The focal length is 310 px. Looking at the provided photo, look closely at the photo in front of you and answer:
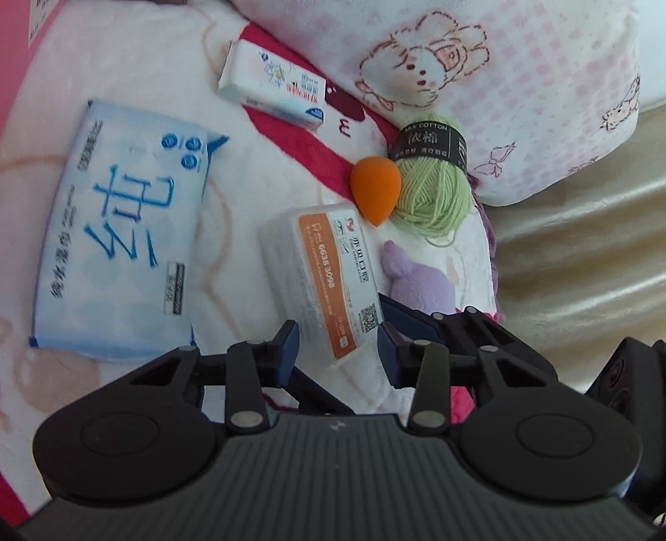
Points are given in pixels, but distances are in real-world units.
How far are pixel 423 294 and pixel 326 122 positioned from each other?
0.520ft

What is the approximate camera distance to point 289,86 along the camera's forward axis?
191mm

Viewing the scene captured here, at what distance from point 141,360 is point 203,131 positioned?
0.11 meters

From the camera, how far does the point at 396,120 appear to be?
0.30 m

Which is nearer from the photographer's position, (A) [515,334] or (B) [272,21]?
(B) [272,21]

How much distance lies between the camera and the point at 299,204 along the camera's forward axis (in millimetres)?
201

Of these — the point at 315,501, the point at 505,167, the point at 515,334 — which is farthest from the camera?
the point at 515,334

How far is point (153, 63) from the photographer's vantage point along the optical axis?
13.9 cm

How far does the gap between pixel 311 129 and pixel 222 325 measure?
154 millimetres

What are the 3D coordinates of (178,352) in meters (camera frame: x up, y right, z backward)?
(-0.031, -0.051, -0.088)

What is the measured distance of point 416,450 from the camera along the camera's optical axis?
5.0cm

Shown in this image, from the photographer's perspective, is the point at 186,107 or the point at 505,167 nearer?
the point at 186,107

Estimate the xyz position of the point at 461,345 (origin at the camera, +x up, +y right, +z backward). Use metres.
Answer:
(-0.051, 0.072, -0.163)

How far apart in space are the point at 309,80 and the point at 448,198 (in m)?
0.14

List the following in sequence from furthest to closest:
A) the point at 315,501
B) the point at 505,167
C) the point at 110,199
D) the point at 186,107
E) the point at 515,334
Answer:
1. the point at 515,334
2. the point at 505,167
3. the point at 186,107
4. the point at 110,199
5. the point at 315,501

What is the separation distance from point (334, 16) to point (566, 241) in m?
0.72

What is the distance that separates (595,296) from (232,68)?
750mm

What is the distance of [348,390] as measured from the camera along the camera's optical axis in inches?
7.80

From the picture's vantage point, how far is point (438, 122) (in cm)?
25.0

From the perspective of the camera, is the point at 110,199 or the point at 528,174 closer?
the point at 110,199

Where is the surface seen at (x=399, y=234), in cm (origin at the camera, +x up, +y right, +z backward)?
(2.0, 5.8, -27.5)

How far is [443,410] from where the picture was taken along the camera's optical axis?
63 mm

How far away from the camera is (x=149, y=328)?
0.11 m
